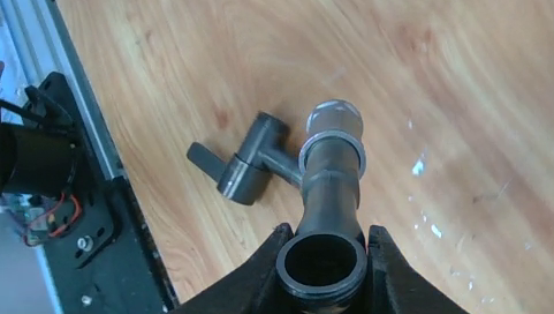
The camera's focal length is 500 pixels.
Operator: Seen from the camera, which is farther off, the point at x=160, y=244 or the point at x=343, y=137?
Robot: The more distant is the point at x=160, y=244.
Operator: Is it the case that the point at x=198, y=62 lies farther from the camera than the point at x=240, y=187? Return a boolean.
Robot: True
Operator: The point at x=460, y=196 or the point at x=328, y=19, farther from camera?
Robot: The farther one is the point at x=328, y=19.
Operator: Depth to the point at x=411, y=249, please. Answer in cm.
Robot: Depth: 30.0 centimetres.
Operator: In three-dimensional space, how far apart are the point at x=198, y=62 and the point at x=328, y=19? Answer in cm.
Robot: roughly 13.0 centimetres
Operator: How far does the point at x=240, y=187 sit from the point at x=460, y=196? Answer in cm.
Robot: It comes to 15.3 centimetres.
